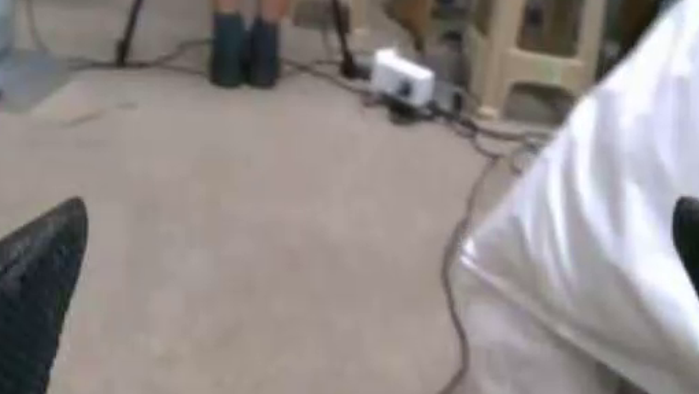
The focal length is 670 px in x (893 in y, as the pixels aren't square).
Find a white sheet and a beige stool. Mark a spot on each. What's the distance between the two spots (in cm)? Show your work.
White sheet: pixel (573, 286), depth ≈ 66.0 cm
Beige stool: pixel (505, 56), depth ≈ 180.9 cm
Difference across the image ≈ 44.9 cm
Depth difference = 180.9 − 66.0 = 114.9 cm
Total distance = √(difference across the image² + depth difference²) = √(44.9² + 114.9²) = 123.4 cm
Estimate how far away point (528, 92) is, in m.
2.014
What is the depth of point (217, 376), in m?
0.887
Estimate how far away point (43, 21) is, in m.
1.959
